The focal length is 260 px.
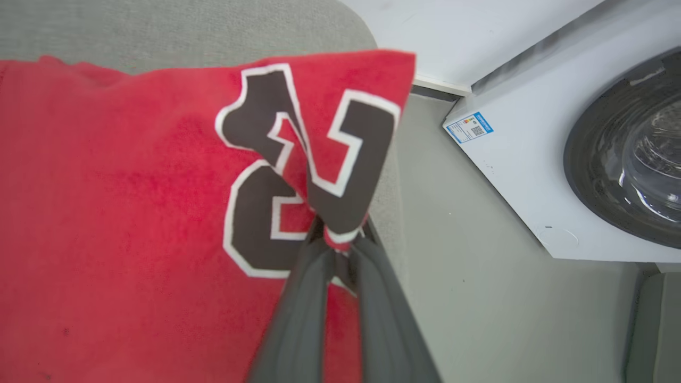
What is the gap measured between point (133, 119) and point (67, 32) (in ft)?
0.269

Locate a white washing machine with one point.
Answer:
(538, 159)

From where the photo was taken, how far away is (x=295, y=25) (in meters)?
0.231

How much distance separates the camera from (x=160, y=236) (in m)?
0.134

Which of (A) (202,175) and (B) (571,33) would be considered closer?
(A) (202,175)

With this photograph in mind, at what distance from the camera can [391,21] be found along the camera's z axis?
485 millimetres

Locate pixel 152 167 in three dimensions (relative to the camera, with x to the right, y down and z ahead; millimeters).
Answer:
(-100, -11, 138)

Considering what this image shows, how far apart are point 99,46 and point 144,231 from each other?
0.408 feet

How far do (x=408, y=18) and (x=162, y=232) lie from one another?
53.6cm

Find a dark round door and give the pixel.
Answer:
[633,149]

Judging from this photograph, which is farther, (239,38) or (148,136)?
(239,38)

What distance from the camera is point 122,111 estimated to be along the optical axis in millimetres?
136

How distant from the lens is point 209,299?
0.129 meters

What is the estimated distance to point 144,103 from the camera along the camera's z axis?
14.1cm

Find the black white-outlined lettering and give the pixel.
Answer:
(325, 201)

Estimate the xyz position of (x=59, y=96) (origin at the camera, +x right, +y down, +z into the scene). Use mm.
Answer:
(-142, -47, 125)

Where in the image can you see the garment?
[122, 213]

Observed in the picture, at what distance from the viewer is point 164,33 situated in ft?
0.577

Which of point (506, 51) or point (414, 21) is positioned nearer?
point (414, 21)

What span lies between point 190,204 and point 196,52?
0.380 ft

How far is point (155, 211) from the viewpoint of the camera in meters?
0.135
